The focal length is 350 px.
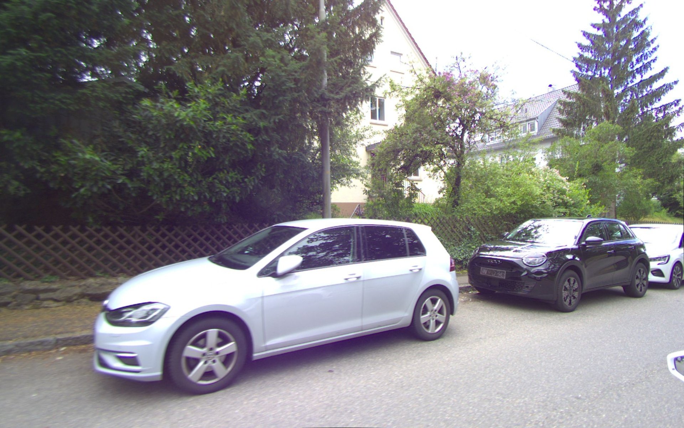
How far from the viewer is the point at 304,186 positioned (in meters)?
7.69

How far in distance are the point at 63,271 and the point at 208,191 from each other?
7.71 ft

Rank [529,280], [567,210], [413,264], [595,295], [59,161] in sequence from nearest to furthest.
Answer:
[413,264] < [59,161] < [529,280] < [595,295] < [567,210]

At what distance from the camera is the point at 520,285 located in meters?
5.76

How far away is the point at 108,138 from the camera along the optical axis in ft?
17.3

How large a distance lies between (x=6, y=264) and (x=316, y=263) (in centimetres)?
480

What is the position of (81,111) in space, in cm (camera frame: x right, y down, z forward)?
(-388, -149, 518)

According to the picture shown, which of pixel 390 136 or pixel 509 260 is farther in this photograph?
pixel 390 136

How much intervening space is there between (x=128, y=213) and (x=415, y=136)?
752 cm

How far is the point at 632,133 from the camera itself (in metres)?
22.9

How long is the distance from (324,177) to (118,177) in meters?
3.52

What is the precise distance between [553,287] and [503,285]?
752 mm

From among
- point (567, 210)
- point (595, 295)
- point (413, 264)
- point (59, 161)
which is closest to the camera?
point (413, 264)

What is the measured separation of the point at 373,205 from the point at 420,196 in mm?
9617

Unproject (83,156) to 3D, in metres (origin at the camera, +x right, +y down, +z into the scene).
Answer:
(-3.47, -0.77, 4.66)

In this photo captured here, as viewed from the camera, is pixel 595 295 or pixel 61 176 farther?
pixel 595 295

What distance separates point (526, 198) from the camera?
10.4 m

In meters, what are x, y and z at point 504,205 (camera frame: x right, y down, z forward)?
(4.46, -0.29, 9.82)

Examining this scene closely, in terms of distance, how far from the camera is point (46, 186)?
5908 mm

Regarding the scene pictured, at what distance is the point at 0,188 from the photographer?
16.6 ft

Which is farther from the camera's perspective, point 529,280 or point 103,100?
point 529,280

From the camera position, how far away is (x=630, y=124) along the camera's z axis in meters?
24.0

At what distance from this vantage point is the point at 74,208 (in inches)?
216
